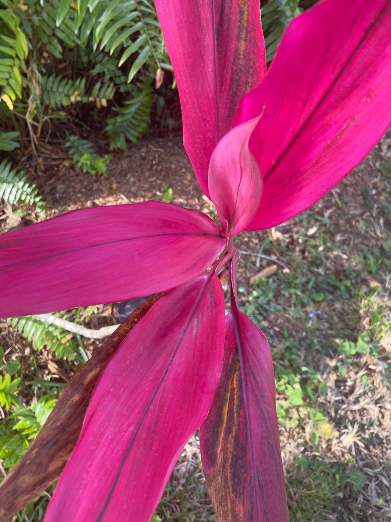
Input: Say the depth of the pink leaf at (236, 179). In centimetres, please.
Output: Approximately 53.7 centimeters.
Input: need width of the pink leaf at (236, 179)
In centimetres, please.
Output: Around 6.6 centimeters, I'd say.
Input: How much jaw opening does the fern frond at (131, 117) require? In centimetres, please.
Output: 11.4 centimeters, roughly.
